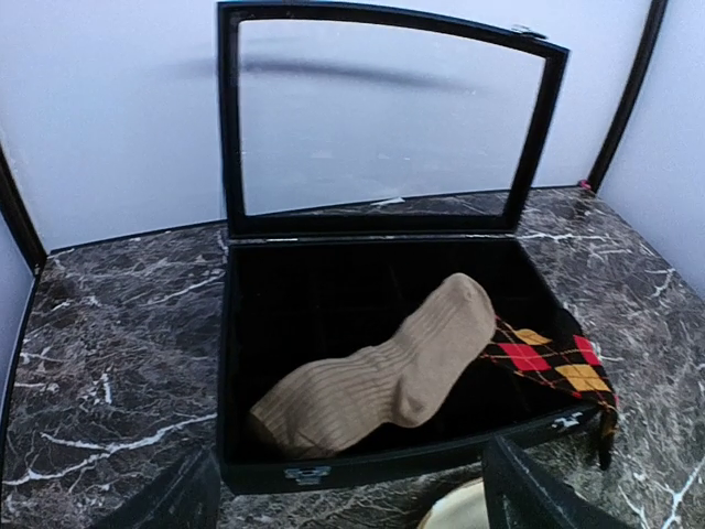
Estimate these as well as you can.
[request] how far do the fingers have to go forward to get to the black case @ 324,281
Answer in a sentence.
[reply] Measured along the approach axis, the fingertips are short of the black case @ 324,281 by 31 cm.
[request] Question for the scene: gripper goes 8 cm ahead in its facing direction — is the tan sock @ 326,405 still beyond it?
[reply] yes
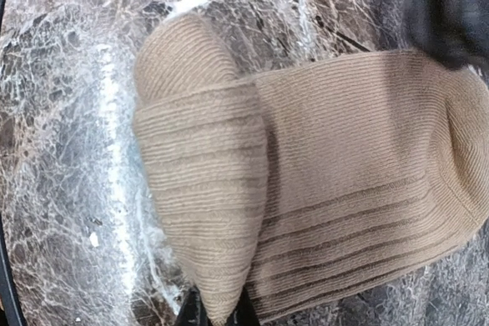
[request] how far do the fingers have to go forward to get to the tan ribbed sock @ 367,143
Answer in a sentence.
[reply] Measured along the approach axis, the fingertips are short of the tan ribbed sock @ 367,143 by 3 cm.
